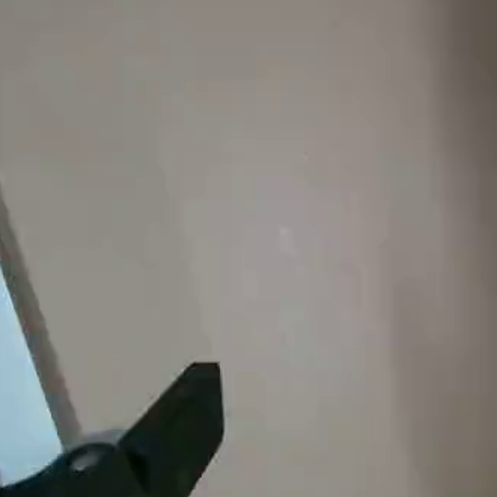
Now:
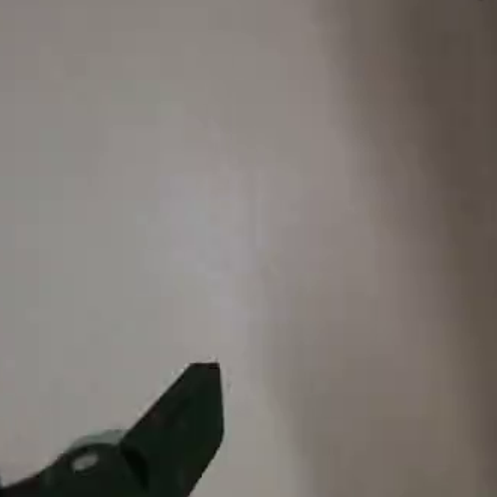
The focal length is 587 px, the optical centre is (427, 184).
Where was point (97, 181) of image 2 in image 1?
[339, 156]
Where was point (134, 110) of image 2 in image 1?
[376, 108]
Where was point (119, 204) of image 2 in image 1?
[352, 174]
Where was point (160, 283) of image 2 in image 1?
[368, 237]
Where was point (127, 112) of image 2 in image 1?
[371, 109]
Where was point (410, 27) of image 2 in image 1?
out of view
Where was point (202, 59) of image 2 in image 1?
[430, 78]
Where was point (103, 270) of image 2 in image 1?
[330, 222]
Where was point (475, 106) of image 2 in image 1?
out of view
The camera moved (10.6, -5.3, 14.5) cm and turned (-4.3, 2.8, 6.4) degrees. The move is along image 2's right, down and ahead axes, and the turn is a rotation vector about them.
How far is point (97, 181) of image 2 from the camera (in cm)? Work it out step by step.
Same point in image 1: (339, 156)
Lens distortion: small
Corrected for the turn = (339, 156) rotated by (4.3, -2.8, -6.4) degrees = (304, 123)
Shift in x = 304 - 97 = 207 px
Pixels from centre = 304 - 427 = -123 px
Depth = (focal length * move right - pixels from centre * move ahead) / shift = (587 * 10.6 - (-123) * 14.5) / 207 = (6222.2 - (-1783.5)) / 207 = 8005.7 / 207 = 38.7 cm
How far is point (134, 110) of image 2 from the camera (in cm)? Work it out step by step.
Same point in image 1: (376, 108)
Lens distortion: small
Corrected for the turn = (376, 108) rotated by (4.3, -2.8, -6.4) degrees = (335, 70)
Shift in x = 335 - 134 = 201 px
Pixels from centre = 335 - 427 = -92 px
Depth = (focal length * move right - pixels from centre * move ahead) / shift = (587 * 10.6 - (-92) * 14.5) / 201 = (6222.2 - (-1334)) / 201 = 7556.2 / 201 = 37.6 cm
